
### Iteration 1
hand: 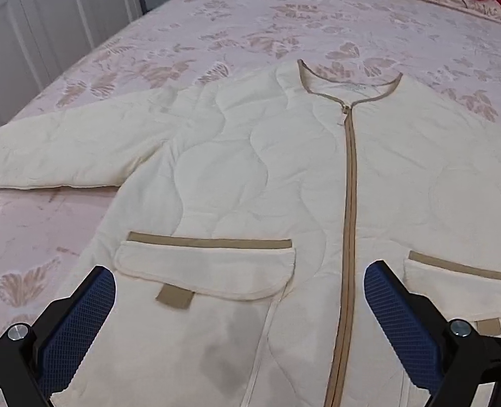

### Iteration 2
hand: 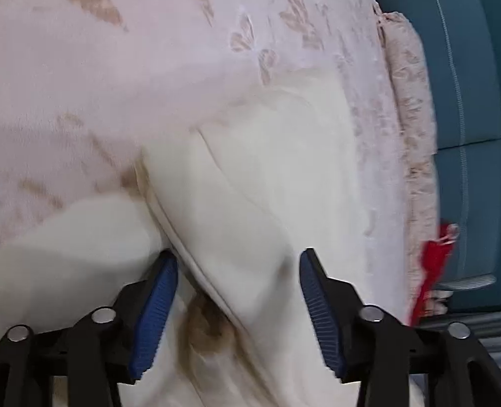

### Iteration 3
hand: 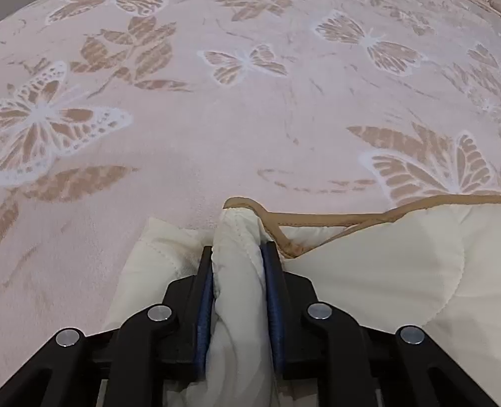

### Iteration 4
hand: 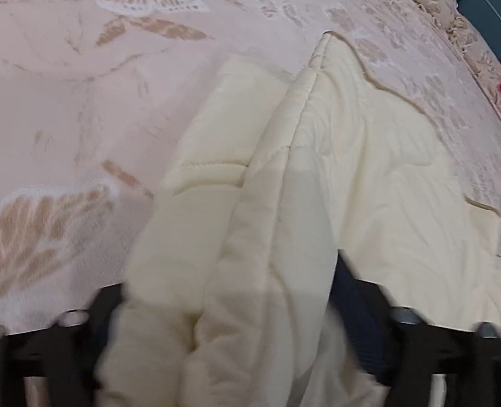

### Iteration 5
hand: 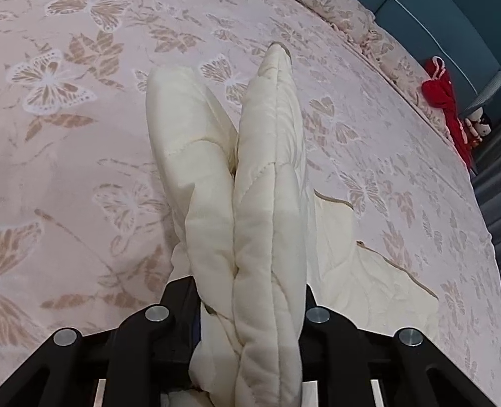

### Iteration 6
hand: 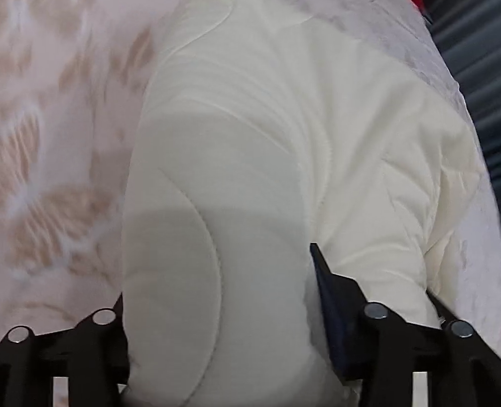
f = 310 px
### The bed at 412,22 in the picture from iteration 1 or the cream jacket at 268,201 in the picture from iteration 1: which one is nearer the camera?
The cream jacket.

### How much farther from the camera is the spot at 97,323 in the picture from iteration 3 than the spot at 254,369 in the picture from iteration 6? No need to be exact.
35 mm.

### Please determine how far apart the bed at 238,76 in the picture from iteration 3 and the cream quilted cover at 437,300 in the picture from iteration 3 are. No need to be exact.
187 mm.

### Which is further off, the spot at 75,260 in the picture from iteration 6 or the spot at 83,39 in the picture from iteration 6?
The spot at 83,39 in the picture from iteration 6.

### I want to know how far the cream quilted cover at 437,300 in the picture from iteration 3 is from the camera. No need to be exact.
124 mm.

